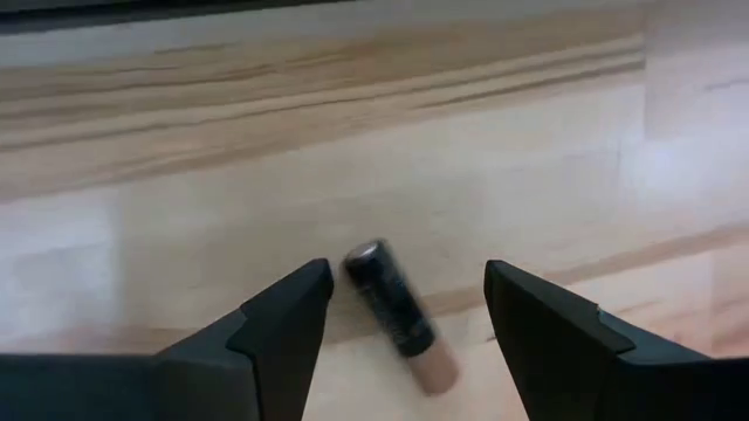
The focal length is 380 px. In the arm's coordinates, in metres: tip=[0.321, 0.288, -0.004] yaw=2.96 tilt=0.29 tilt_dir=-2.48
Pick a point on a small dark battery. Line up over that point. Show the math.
Small dark battery: at (378, 278)
Going straight down, the gripper lands at: (410, 278)
Gap right in the image ≈ -0.010 m
Gap up in the image ≈ 0.002 m
Image right, in the arm's axes = (cos(yaw), sin(yaw)) = (cos(2.96), sin(2.96)) = (-0.984, 0.181)
Image up, in the arm's axes = (-sin(yaw), cos(yaw)) = (-0.181, -0.984)
Move = gap right * image right + gap up * image up = -0.010 * (-0.984, 0.181) + 0.002 * (-0.181, -0.984) = (0.009, -0.004) m
New position = tip + move = (0.321, 0.288) + (0.009, -0.004) = (0.330, 0.284) m
Length of the move = sqrt(0.009^2 + (-0.004)^2) = 0.010 m
Lined up before moving (within 0.02 m)? 0.010 < 0.02, so yes
